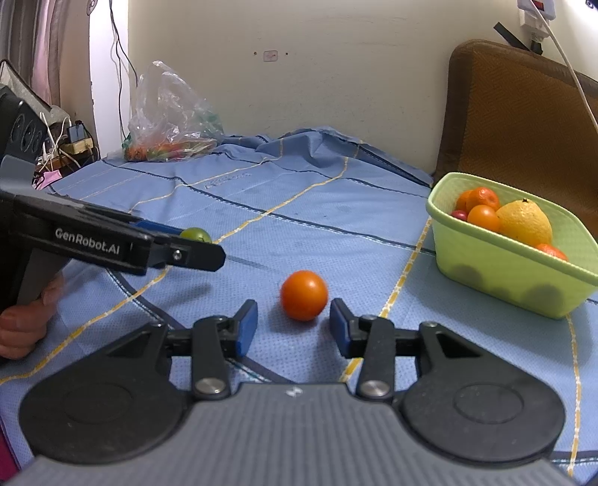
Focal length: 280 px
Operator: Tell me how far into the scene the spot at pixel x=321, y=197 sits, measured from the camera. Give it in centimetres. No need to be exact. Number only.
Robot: 34
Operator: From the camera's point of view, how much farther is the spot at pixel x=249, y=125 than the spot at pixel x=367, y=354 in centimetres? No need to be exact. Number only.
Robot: 53
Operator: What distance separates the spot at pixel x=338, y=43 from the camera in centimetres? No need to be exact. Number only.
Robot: 42
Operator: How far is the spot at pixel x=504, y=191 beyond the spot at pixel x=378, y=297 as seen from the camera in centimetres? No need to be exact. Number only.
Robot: 7
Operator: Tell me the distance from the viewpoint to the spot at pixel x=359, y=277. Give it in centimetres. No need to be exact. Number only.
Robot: 20
